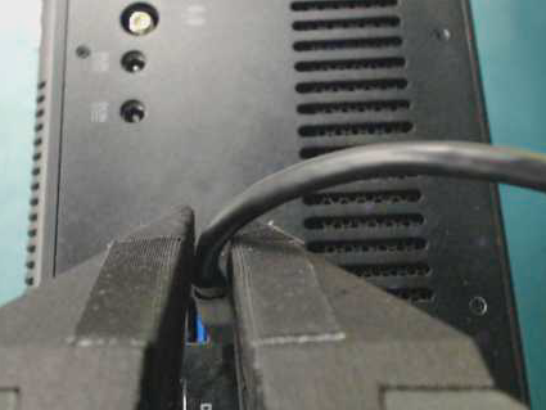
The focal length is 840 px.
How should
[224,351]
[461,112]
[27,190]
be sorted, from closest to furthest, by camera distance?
[224,351] < [461,112] < [27,190]

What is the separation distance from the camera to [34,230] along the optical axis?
0.692 ft

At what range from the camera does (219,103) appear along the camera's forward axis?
22.1 centimetres

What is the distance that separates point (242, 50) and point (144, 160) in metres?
0.041

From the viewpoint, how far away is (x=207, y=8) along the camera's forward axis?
23.1cm

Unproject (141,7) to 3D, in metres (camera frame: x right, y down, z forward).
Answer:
(-0.037, -0.055, 0.233)

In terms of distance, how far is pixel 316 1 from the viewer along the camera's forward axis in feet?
0.765

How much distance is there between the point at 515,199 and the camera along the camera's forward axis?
410 millimetres

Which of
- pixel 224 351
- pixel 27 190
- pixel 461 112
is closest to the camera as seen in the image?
pixel 224 351

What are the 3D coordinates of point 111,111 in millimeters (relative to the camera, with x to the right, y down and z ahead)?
(-43, -25, 220)

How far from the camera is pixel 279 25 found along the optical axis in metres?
0.229

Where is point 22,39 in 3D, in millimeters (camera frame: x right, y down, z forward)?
(-133, -88, 438)

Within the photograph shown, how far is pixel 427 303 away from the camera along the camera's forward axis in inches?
8.00

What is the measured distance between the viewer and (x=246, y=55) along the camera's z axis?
0.741ft

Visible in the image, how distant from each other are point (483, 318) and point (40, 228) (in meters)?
0.111

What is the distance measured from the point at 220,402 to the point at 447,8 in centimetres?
12.2

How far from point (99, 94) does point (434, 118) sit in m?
0.088

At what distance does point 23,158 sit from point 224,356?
25.4 cm

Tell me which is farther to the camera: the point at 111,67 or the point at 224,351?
the point at 111,67

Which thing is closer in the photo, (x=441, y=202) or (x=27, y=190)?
(x=441, y=202)

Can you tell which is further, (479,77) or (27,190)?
(27,190)

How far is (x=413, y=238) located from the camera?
0.209 metres

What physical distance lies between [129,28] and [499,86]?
0.853ft
